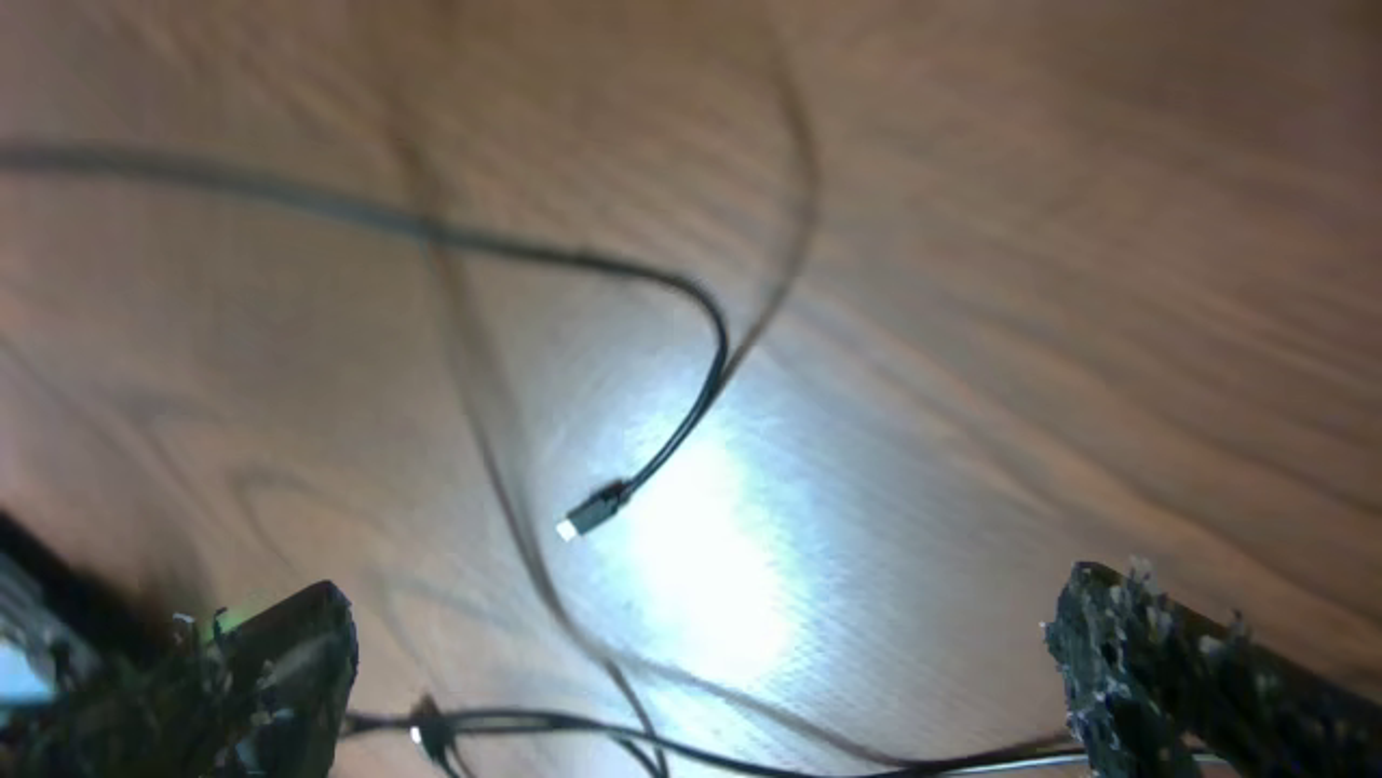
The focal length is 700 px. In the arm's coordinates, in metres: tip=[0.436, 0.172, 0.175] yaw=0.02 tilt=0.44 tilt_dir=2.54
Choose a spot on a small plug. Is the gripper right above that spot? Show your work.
Small plug: pixel (607, 500)
Where the gripper would land: (859, 399)
Error right in the picture ≈ -0.109 m
Error up in the picture ≈ -0.056 m
Picture right, in the arm's axes = (cos(yaw), sin(yaw)) = (cos(0.02), sin(0.02)) = (1.000, 0.020)
Picture up, in the arm's axes = (-sin(yaw), cos(yaw)) = (-0.020, 1.000)
Move = error right × picture right + error up × picture up = -0.109 × (1.000, 0.020) + (-0.056) × (-0.020, 1.000) = (-0.108, -0.058) m
Goal = tip + move = (0.436, 0.172) + (-0.108, -0.058) = (0.328, 0.114) m
Distance to move = √((-0.108)² + (-0.058)²) = 0.123 m
Lined up (within 0.02 m)? 0.123 ≥ 0.02, so no
